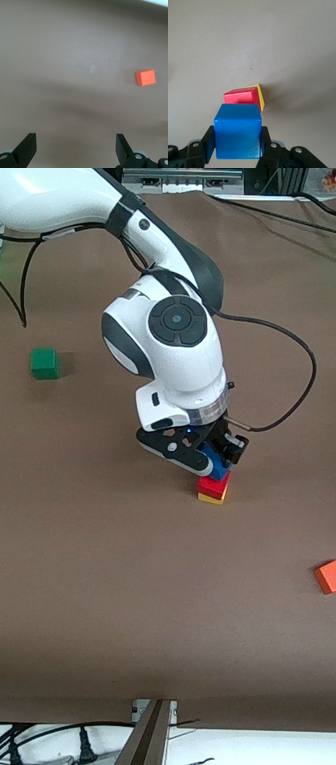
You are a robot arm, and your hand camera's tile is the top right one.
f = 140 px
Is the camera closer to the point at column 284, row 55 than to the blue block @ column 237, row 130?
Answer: No
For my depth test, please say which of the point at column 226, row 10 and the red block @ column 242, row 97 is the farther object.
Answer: The point at column 226, row 10
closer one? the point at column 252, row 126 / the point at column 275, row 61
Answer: The point at column 252, row 126
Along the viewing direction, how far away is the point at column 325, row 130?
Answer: Approx. 0.287 m
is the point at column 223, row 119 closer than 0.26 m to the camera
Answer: Yes
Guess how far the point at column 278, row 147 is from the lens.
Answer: Approx. 0.113 m
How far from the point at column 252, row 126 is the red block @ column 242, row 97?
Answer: Approx. 0.069 m
